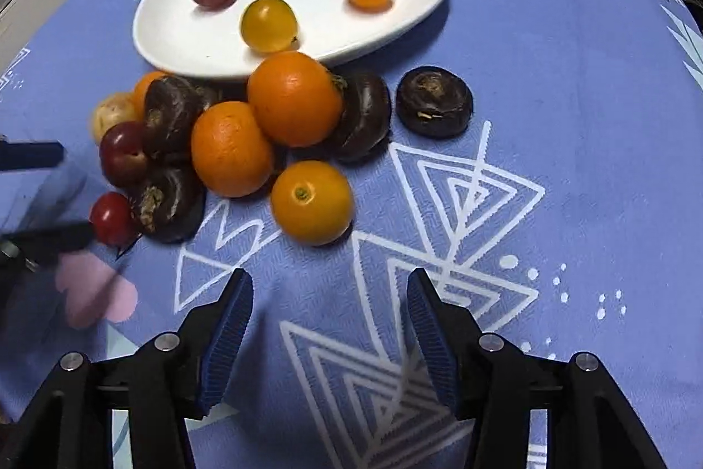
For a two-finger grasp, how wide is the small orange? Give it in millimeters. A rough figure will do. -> 35 millimeters
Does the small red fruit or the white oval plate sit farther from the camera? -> The white oval plate
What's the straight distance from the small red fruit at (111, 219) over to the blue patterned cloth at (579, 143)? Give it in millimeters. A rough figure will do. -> 261 millimeters
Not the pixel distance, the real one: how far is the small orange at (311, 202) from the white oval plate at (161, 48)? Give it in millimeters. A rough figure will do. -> 180 millimeters
